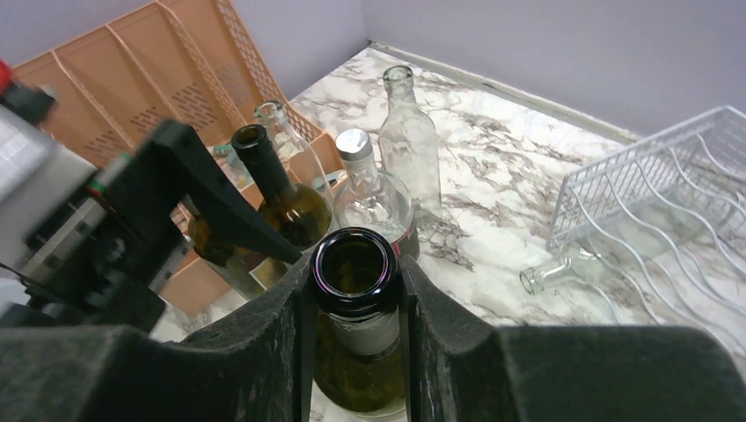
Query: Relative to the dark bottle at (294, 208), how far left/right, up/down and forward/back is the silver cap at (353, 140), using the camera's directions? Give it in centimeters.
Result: Right by 5.3 cm, up by 6.5 cm, forward by 1.1 cm
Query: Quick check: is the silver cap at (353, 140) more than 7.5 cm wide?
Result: No
